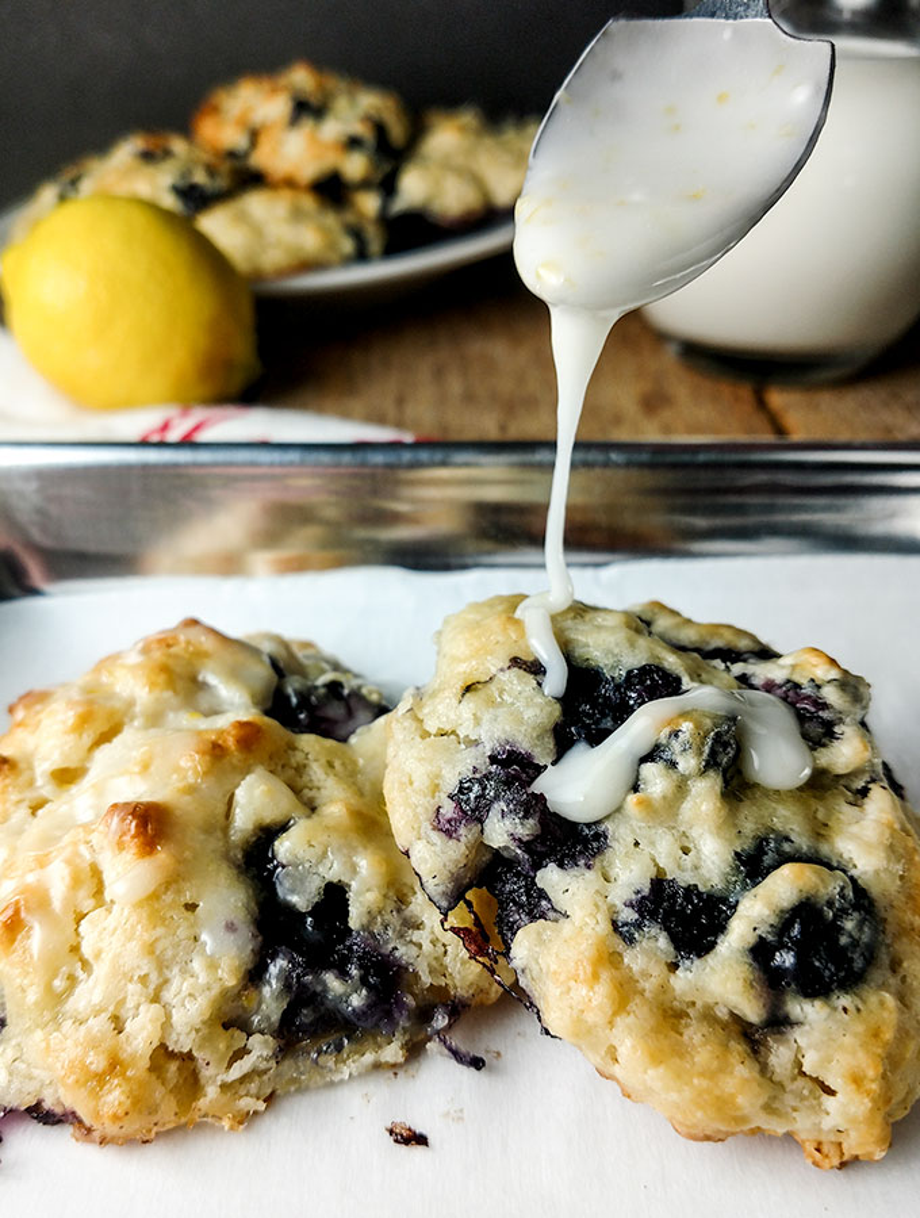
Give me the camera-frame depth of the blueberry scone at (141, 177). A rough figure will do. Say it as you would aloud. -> Sixty-two centimetres
